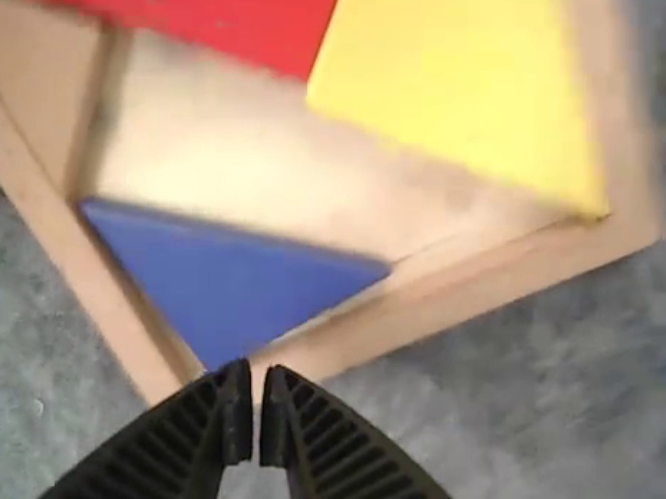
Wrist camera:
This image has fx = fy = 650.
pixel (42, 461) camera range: 166 millimetres.
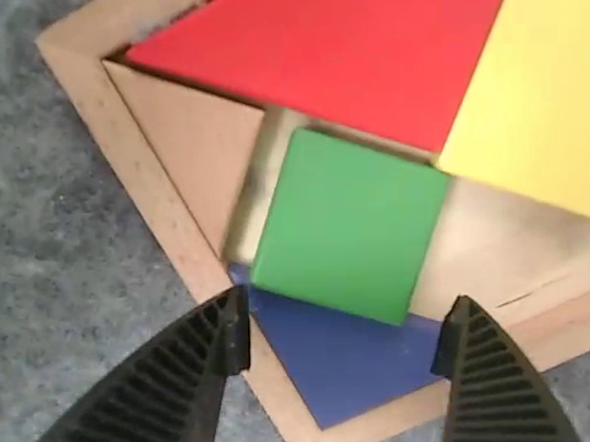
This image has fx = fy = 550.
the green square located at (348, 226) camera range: 123 millimetres.
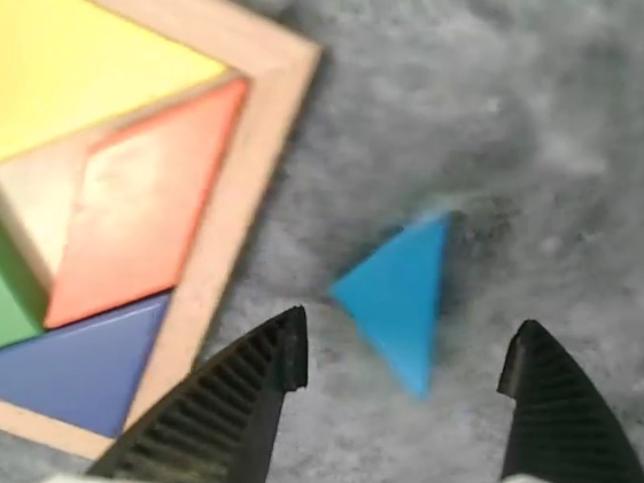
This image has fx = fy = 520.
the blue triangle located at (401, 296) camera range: 117 millimetres.
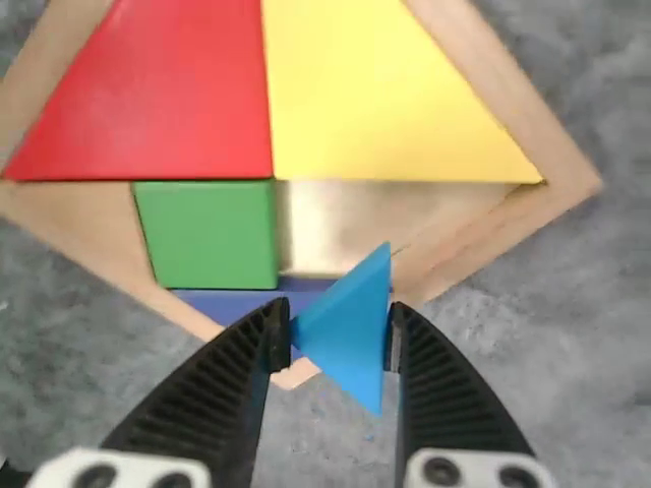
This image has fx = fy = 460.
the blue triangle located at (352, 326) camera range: 115 millimetres.
